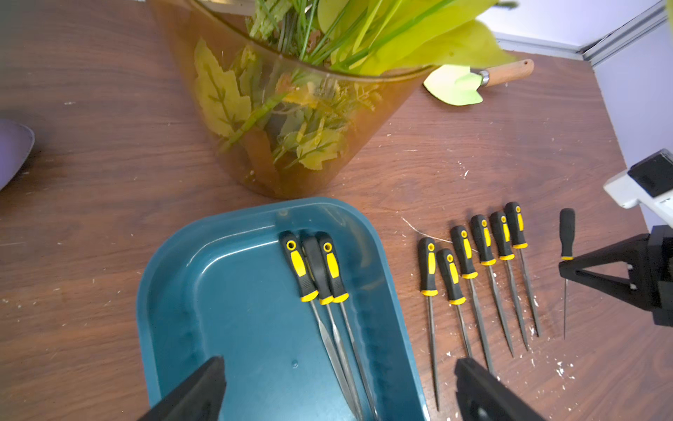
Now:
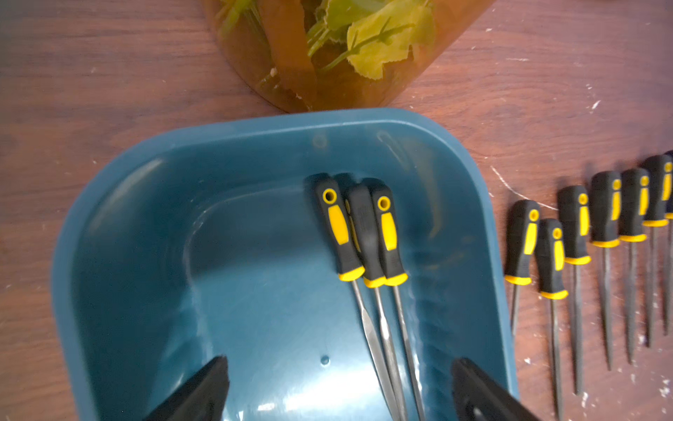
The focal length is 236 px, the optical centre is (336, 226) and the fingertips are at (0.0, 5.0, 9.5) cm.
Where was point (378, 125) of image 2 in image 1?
[318, 204]
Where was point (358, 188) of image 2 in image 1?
[309, 239]
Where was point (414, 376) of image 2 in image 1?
[362, 370]
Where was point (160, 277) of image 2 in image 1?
[179, 305]
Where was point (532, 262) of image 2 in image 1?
[440, 280]
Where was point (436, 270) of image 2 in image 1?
[368, 289]
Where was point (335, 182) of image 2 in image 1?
[294, 236]
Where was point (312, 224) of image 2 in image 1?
[281, 264]
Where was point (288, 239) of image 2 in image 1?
[265, 275]
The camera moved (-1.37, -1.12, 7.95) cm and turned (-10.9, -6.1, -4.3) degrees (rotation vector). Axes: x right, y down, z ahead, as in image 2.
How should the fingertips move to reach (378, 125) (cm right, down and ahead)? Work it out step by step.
In image 1: (318, 204)
Lens distortion: small
With the camera's turn undone = (318, 204) rotated by (10.9, 6.1, 4.3) degrees = (347, 157)
Parallax in y = 157 - 125 = 32 px
Pixels from centre = 157 - 226 = -69 px
Depth = (focal length × move down - pixels from centre × move ahead) / parallax = (236 × (-1.12) - (-69) × 7.95) / 32 = (-264.32 - (-548.55)) / 32 = 284.23 / 32 = 8.9 cm
Right of the camera ≈ 1.6 cm
Down from the camera ≈ -3.6 cm
From the fingertips = (right, down, depth) - fingertips = (1.6, -3.6, 8.9) - (0.0, 5.0, 9.5) = (1.6, -8.6, -0.6) cm
If I closed now, would that point be between the fingertips? no
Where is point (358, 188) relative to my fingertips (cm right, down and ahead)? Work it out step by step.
In image 1: (309, 239)
Lens distortion: small
With the camera's turn undone = (309, 239) rotated by (10.9, 6.1, 4.3) degrees = (335, 193)
Parallax in x = 335 - 358 = -23 px
Pixels from centre = 335 - 336 = -1 px
Depth = (focal length × move right - pixels from centre × move ahead) / parallax = (236 × (-1.37) - (-1) × 7.95) / (-23) = (-323.32 - (-7.95)) / (-23) = -315.37 / (-23) = 13.7 cm
Right of the camera = (x - centre x) × depth / focal length = (358 - 336) × 13.7 / 236 = 1.3 cm
Down from the camera = (y - centre y) × depth / focal length = (188 - 226) × 13.7 / 236 = -2.2 cm
From the fingertips = (right, down, depth) - fingertips = (1.3, -2.2, 13.7) - (0.0, 5.0, 9.5) = (1.3, -7.2, 4.2) cm
If I closed now, would that point be between the fingertips? no
